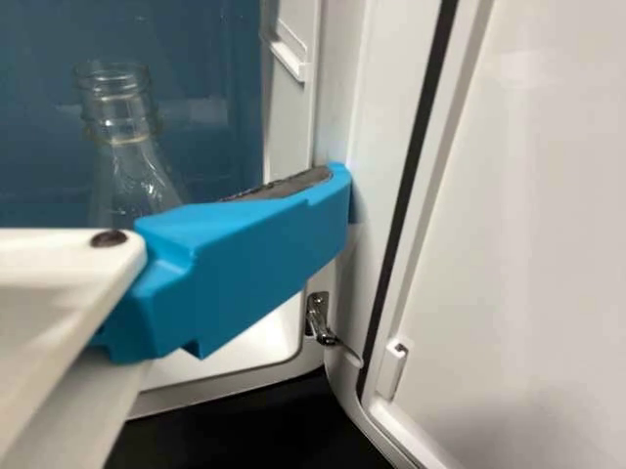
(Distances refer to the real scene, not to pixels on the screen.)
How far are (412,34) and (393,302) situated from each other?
10.6 centimetres

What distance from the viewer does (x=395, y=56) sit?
5.64 inches

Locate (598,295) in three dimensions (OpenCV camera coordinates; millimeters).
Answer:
(80, 17, 119)

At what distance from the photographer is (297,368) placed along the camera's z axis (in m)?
0.267

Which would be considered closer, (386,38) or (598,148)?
(598,148)

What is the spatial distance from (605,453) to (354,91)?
0.148 metres

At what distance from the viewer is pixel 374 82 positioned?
0.155m

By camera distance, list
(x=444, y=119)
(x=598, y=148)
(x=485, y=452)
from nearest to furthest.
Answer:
(x=598, y=148) < (x=444, y=119) < (x=485, y=452)

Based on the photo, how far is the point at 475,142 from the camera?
133mm

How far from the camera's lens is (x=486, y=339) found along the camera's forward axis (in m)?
0.157

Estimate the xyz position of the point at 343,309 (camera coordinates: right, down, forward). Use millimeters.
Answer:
(18, 39, 224)

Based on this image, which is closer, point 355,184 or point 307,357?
point 355,184

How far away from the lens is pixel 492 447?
0.174 metres

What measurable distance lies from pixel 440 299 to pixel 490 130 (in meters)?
0.070

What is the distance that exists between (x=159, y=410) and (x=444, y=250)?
0.631 feet

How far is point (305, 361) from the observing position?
26.7 centimetres

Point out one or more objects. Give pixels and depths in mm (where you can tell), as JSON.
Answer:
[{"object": "flask", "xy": [122, 147]}, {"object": "open door", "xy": [528, 245], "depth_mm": 131}]

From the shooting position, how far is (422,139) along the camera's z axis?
14.5 cm
